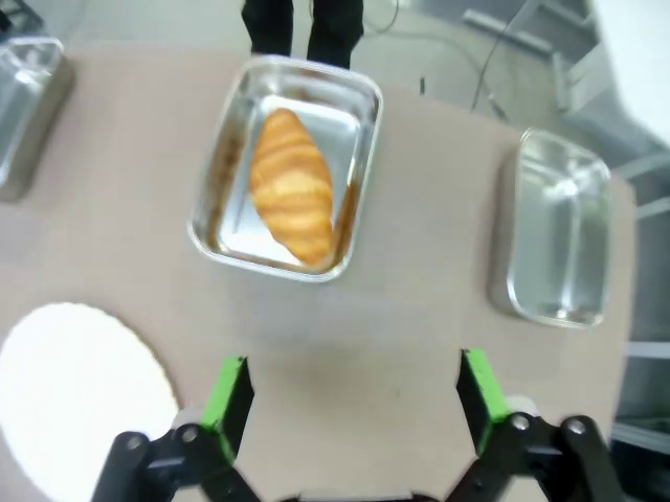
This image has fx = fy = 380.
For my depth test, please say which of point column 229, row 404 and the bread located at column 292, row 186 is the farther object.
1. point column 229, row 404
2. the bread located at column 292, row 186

2.

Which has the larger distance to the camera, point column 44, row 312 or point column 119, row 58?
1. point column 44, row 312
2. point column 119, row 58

2.

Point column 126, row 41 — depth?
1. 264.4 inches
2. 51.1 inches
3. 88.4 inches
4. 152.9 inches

2.

